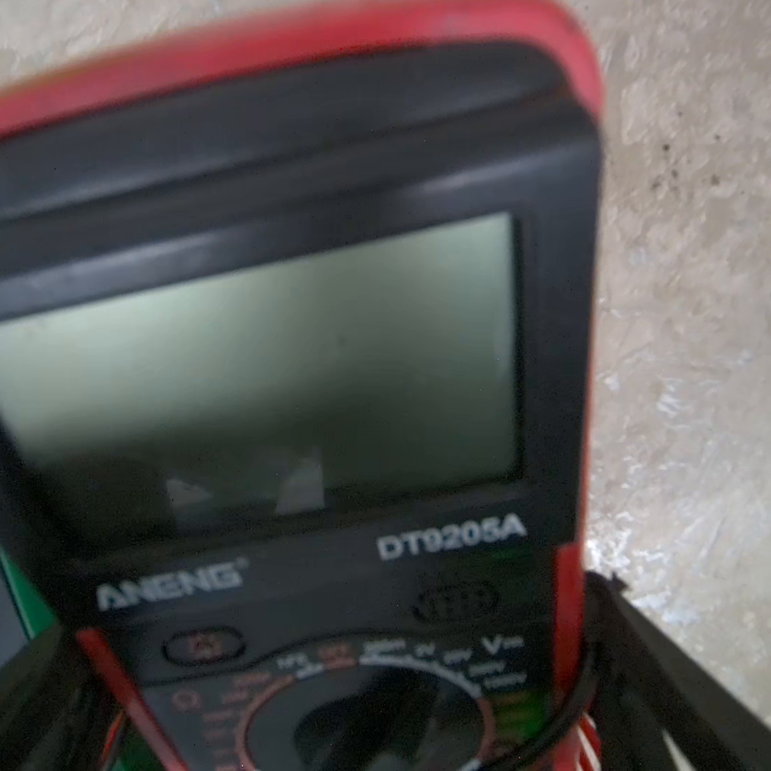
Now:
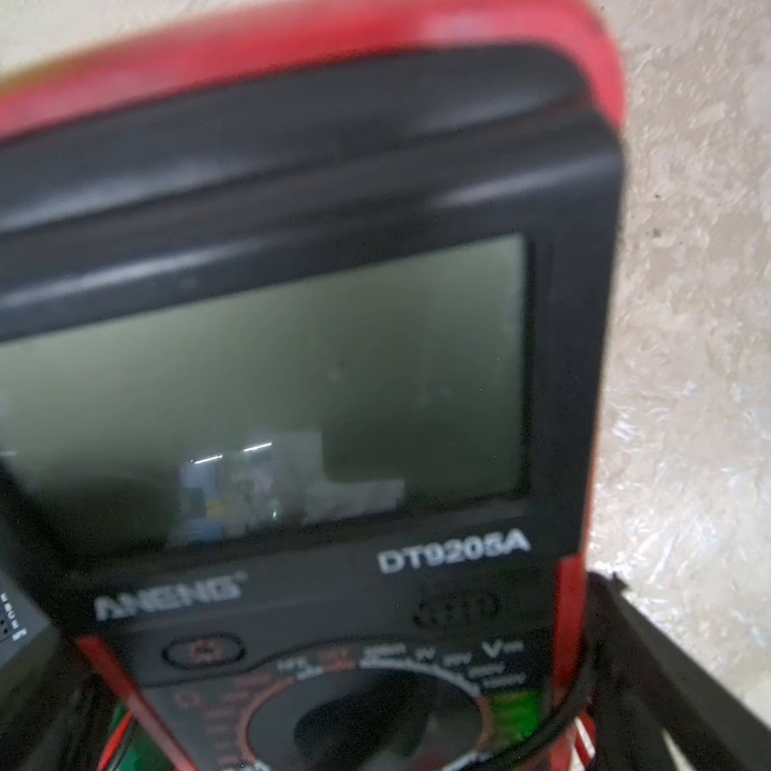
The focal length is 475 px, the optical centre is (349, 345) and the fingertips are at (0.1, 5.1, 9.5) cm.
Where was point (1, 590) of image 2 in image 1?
out of view
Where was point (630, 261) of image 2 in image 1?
[684, 213]
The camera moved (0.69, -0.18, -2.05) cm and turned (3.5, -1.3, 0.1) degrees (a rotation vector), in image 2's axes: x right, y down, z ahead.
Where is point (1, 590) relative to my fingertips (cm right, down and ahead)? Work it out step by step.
Match in image 1: out of view, so can't triangulate
Depth by eye ≈ 14.4 cm
Right of the camera ≈ -10.6 cm
Down from the camera ≈ 6.9 cm
Offset = (right, down, depth) - fingertips = (-10.6, 6.9, 14.4) - (0.1, 5.1, 9.5) = (-10.7, 1.8, 4.9) cm
Would the fingertips close on that exact spot? no
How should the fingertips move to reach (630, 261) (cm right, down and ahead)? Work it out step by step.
Match in image 1: (684, 213)
Lens distortion: small
With the camera's turn undone = (684, 213) rotated by (-3.5, 1.3, -0.1) degrees = (695, 241)
Disparity in x = 695 - 630 = 65 px
Pixels from centre = 695 - 349 = 346 px
Depth = (focal length × move right - pixels from centre × move ahead) / disparity = (475 × 0.69 - 346 × (-2.05)) / 65 = (327.75 - (-709.3)) / 65 = 1037.05 / 65 = 16.0 cm
Right of the camera = (x - centre x) × depth / focal length = (630 - 349) × 16.0 / 475 = 9.5 cm
Down from the camera = (y - centre y) × depth / focal length = (261 - 345) × 16.0 / 475 = -2.8 cm
Offset = (right, down, depth) - fingertips = (9.5, -2.8, 16.0) - (0.1, 5.1, 9.5) = (9.4, -7.9, 6.5) cm
Would the fingertips close on that exact spot? no
